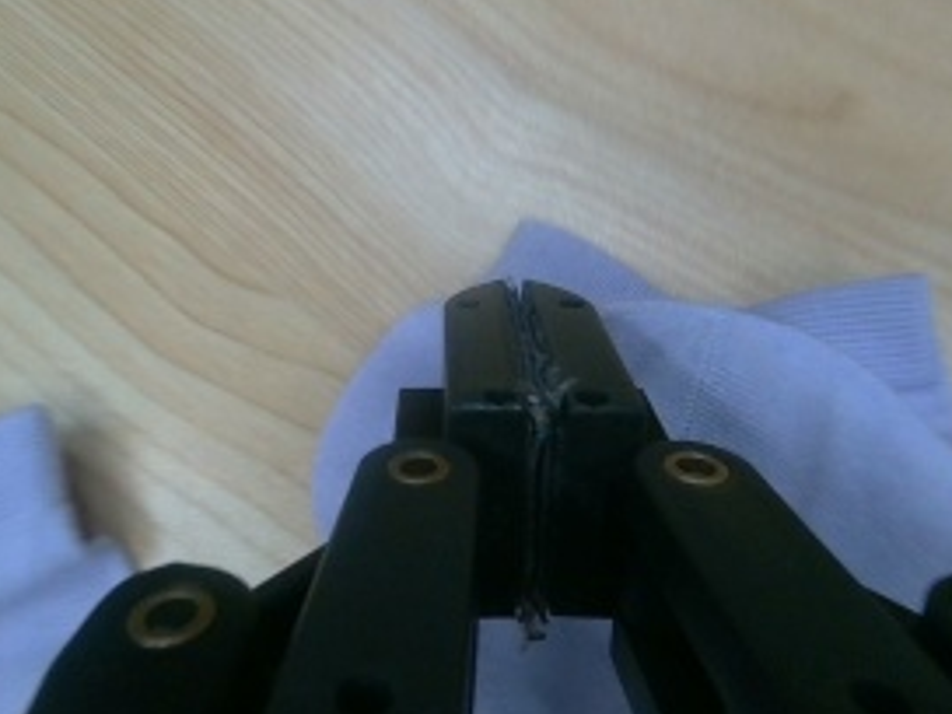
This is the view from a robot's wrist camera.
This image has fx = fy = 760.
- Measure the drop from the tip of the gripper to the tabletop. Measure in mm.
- About 21 mm
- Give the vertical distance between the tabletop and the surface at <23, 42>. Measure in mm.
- About 0 mm
